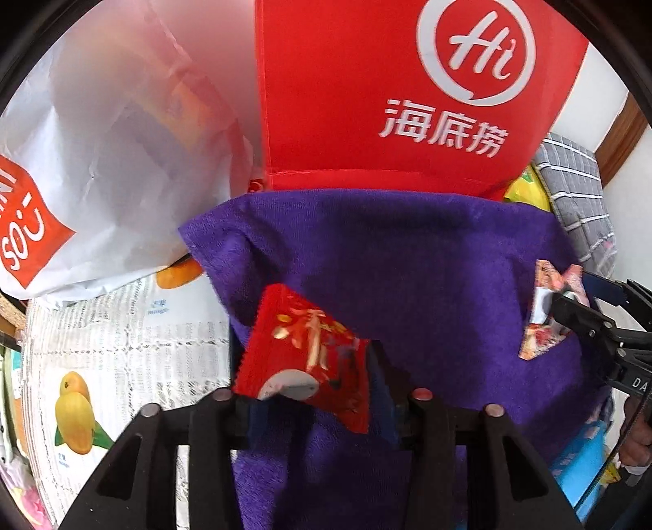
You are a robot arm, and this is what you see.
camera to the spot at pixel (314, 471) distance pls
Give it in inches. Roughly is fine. 4 inches
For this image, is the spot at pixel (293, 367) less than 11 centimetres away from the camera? yes
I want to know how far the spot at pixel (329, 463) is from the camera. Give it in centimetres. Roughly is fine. 11 centimetres
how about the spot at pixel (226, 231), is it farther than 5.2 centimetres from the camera yes
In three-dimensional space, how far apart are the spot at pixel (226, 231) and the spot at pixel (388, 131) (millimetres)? 108 millimetres
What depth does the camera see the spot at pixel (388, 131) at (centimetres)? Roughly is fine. 12 centimetres
